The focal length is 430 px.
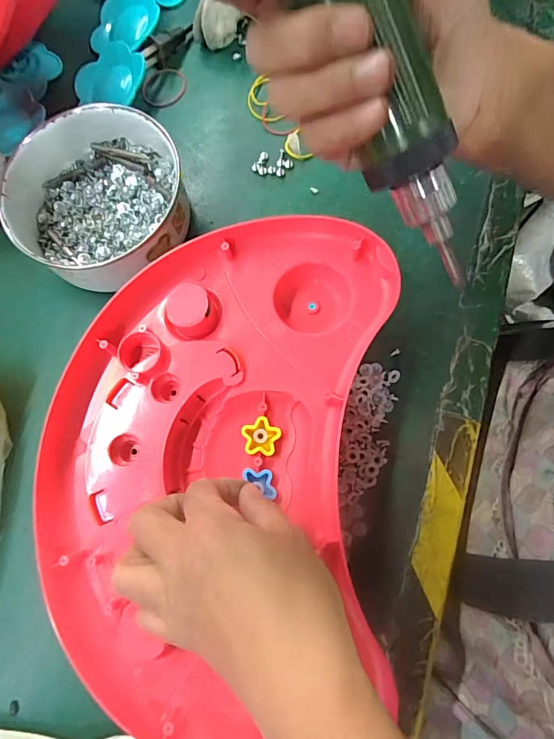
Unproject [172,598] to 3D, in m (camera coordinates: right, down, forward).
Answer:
(-0.052, 0.114, 0.212)

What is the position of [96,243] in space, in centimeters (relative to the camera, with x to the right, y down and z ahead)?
(-15.4, -10.7, 36.0)

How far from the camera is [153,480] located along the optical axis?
0.290 metres

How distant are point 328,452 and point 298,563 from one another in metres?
0.094

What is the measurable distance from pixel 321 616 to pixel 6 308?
0.343 m

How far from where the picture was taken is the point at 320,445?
28.6 centimetres

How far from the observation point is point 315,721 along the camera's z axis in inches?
6.12

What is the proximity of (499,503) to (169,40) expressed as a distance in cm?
48.1

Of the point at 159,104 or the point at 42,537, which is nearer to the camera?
the point at 42,537

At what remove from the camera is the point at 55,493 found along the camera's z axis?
11.11 inches

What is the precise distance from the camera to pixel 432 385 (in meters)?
0.326

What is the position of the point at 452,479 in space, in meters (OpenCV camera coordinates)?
(0.122, 0.077, 0.306)

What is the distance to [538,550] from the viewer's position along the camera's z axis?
0.254 metres

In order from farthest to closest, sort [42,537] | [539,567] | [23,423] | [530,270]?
1. [530,270]
2. [23,423]
3. [42,537]
4. [539,567]

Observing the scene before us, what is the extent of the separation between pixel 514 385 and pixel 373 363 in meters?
0.108

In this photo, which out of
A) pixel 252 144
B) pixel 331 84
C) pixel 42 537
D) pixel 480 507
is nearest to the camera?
pixel 331 84

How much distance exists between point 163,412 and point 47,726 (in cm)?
21.8

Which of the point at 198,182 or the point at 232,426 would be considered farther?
the point at 198,182

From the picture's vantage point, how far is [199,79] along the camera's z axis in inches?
16.12

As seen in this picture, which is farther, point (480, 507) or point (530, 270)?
point (530, 270)

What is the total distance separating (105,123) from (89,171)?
0.044 metres

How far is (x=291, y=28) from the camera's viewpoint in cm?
16.6

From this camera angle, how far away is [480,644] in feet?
0.931
